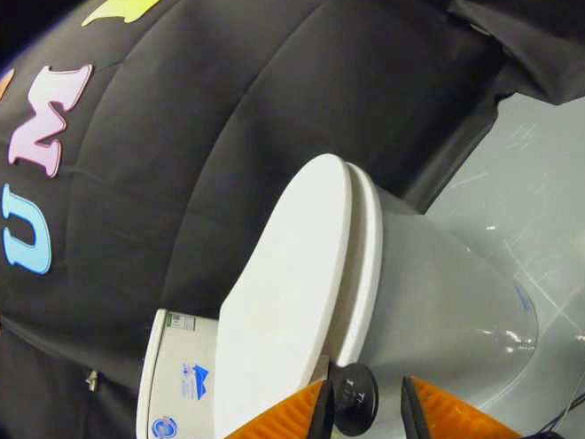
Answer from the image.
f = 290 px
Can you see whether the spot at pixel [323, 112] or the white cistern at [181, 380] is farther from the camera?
spot at pixel [323, 112]
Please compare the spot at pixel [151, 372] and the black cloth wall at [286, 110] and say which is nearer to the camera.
spot at pixel [151, 372]
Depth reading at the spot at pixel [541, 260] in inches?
15.9
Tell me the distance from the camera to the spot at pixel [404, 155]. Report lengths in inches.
28.0
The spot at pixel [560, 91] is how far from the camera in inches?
17.4
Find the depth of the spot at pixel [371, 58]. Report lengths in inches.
23.0
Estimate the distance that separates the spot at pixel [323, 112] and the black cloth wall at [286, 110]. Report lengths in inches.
3.4
